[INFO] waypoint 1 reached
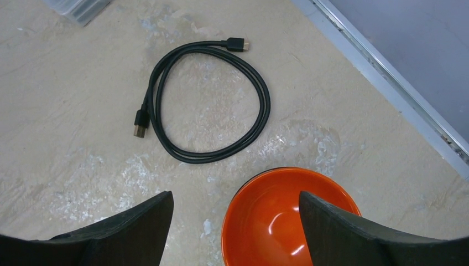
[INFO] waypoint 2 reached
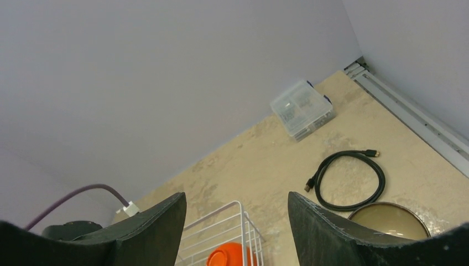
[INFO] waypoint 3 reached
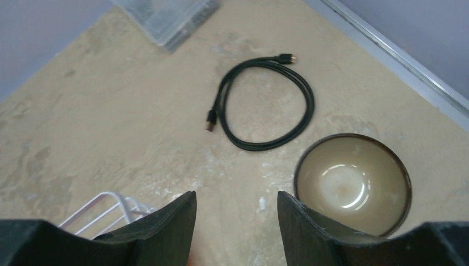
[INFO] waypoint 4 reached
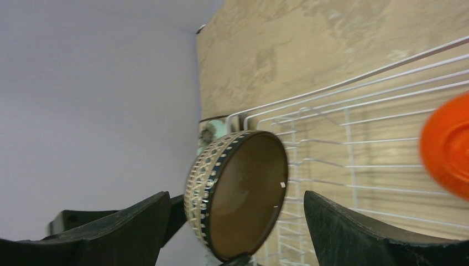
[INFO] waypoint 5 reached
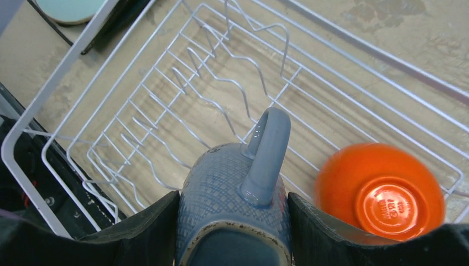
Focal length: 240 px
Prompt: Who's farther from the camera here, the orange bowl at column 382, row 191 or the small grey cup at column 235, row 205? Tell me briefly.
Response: Farther: the orange bowl

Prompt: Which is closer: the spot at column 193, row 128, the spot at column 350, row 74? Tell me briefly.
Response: The spot at column 350, row 74 is closest.

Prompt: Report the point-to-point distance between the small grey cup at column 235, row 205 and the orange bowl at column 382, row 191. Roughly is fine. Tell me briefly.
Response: Around 15 centimetres, point to point.

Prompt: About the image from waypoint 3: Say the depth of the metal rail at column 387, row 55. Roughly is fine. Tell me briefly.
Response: Close to 34 centimetres.

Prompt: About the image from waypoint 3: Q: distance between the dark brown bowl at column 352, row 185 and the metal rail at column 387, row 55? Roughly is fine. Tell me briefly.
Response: About 20 centimetres.

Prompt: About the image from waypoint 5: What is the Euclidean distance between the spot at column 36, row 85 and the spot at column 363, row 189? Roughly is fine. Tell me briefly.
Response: My estimate is 54 centimetres.

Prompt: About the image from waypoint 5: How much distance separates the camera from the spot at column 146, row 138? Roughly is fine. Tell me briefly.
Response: About 35 centimetres.

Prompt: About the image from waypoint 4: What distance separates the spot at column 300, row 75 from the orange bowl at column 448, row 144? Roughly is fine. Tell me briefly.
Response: They're about 28 centimetres apart.

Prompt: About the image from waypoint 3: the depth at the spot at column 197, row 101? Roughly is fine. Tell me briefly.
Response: It's roughly 38 centimetres from the lens.

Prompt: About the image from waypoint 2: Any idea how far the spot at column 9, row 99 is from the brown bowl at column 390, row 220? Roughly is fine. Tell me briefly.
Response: About 107 centimetres apart.

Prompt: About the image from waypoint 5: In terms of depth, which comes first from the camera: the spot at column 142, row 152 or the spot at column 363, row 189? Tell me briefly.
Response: The spot at column 363, row 189, it seems.

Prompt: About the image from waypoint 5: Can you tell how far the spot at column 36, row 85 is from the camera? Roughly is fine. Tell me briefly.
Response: Looks like 43 centimetres.

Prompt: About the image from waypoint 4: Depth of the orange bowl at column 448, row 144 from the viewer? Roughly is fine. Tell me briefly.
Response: Somewhere near 20 centimetres.

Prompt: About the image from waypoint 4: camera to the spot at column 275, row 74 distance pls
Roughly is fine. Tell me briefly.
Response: Estimated at 51 centimetres.

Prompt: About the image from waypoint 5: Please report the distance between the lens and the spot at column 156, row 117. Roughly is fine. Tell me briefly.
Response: Roughly 35 centimetres from the viewpoint.

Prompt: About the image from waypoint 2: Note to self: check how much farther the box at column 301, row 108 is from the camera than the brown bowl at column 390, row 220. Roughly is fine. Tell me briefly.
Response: Approximately 33 centimetres.

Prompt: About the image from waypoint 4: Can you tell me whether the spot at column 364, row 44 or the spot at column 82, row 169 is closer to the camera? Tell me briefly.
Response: The spot at column 364, row 44 is closest.

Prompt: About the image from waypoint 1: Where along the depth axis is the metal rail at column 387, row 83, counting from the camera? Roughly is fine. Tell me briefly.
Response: The depth is 29 centimetres.

